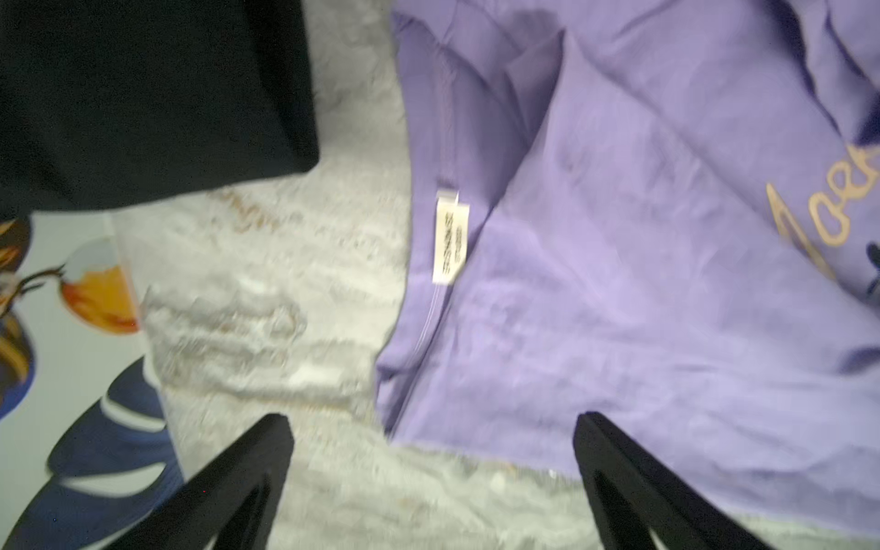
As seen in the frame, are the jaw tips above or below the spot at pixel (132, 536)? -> In the frame, the jaw tips are above the spot at pixel (132, 536).
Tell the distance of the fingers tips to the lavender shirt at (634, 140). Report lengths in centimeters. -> I estimate 14.6 cm.
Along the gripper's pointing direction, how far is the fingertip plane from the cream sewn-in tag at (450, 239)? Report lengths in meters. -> I'd say 0.088 m.
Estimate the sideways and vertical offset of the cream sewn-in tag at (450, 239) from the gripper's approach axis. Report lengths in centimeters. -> Move 0.9 cm right and 2.3 cm up.
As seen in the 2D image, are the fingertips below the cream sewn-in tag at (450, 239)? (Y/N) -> Y.
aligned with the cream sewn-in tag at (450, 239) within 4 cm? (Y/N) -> Y
